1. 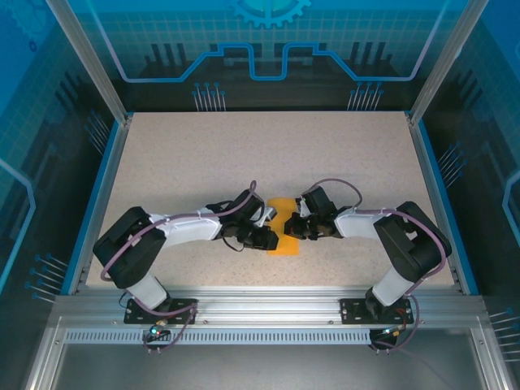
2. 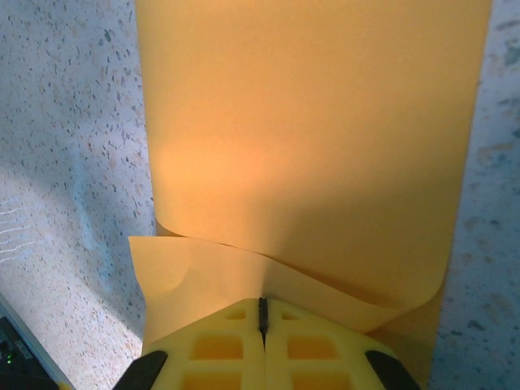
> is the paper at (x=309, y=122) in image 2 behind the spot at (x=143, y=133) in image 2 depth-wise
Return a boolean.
False
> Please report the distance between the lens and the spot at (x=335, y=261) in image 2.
Around 76 mm
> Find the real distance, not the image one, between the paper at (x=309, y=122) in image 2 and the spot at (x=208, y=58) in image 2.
Around 36 mm
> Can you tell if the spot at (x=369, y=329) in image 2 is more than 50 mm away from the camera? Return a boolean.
True
